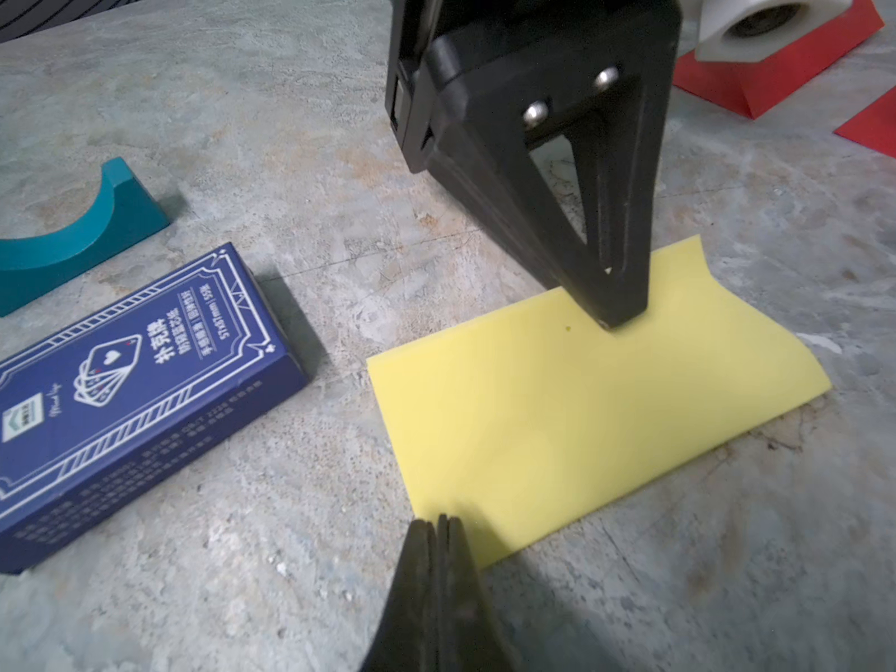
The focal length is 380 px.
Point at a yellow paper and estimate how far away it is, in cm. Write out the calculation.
Pixel: (541, 411)
Opposite edges: (402, 475), (745, 303)
Apparent size = √((745 − 402)² + (475 − 303)²) = 384 px
Real size ≈ 12.2 cm
Distance = focal length × real size / apparent size = 380 × 12.2 / 384 = 12.1 cm
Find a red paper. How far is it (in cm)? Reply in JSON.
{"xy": [742, 87], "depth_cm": 17.8}
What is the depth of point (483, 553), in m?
0.09
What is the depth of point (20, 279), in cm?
15.9
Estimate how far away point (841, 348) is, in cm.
11.4
